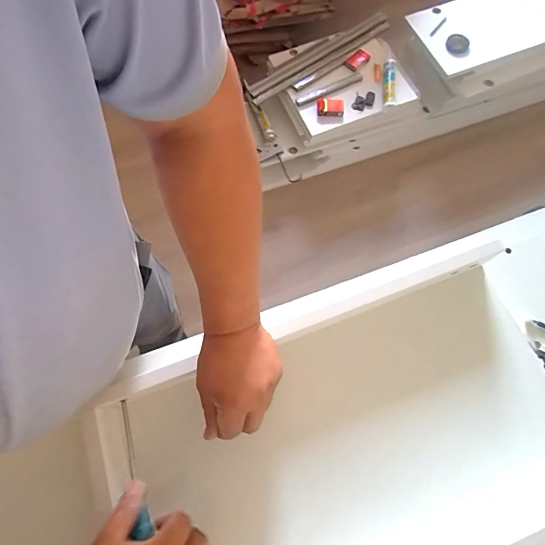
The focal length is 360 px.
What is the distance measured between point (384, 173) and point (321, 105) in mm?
523

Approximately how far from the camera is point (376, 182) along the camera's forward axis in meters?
1.737

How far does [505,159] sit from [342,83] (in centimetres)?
90.6

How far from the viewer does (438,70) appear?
148.1cm

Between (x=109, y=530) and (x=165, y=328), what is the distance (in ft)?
1.342

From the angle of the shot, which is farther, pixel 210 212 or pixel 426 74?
pixel 426 74

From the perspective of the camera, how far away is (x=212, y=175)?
1.016ft

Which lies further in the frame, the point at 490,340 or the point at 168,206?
the point at 490,340

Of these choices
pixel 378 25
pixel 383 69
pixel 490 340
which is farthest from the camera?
pixel 378 25

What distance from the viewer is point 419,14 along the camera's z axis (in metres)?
1.601

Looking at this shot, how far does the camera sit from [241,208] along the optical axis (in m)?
0.328

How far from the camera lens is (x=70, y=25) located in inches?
6.97

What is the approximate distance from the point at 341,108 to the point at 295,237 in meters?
0.534

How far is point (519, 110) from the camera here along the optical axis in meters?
1.912

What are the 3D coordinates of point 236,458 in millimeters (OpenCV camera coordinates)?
(-52, 273, 534)

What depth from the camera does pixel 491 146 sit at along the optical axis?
1.773 m

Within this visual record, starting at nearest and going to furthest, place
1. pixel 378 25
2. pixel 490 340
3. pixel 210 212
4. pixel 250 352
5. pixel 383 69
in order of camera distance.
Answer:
pixel 210 212 < pixel 250 352 < pixel 490 340 < pixel 383 69 < pixel 378 25

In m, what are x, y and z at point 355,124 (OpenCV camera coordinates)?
(0.326, -0.582, 1.428)

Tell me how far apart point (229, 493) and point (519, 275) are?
0.604 m

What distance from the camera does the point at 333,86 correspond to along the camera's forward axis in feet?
4.865

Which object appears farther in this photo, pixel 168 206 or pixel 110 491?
pixel 110 491

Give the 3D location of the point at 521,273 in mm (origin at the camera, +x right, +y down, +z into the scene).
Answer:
(445, 2, 651)

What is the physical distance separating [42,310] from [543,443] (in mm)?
571
